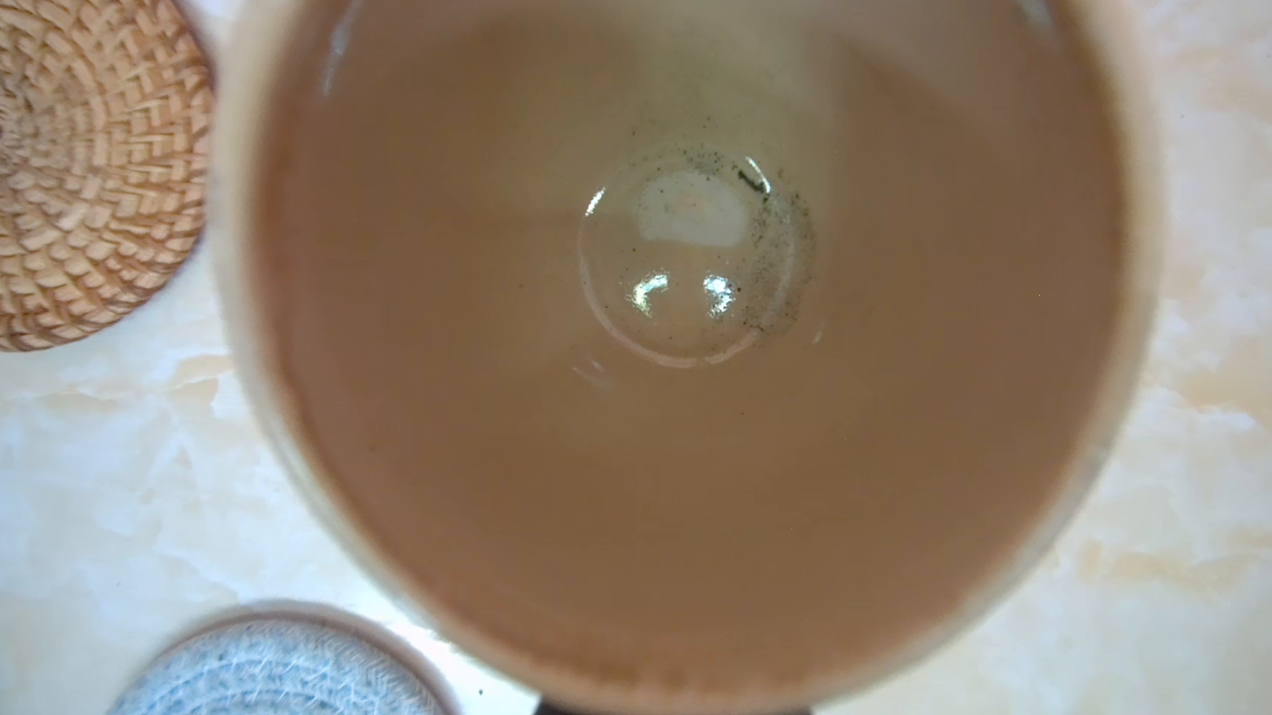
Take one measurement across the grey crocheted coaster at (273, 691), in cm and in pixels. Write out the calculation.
True size ≈ 8.2 cm
Edges: (127, 690), (428, 690)
Apparent size = 428 - 127 = 301 px
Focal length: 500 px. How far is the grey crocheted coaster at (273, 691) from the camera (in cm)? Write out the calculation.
Depth = focal length · true size / apparent size = 500 · 8.2 / 301 = 13.6 cm
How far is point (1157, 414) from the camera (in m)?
0.141
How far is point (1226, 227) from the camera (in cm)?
13.8
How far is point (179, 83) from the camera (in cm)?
12.7
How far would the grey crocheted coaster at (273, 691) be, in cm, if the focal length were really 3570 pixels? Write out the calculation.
Depth = focal length · true size / apparent size = 3570 · 8.2 / 301 = 97.3 cm
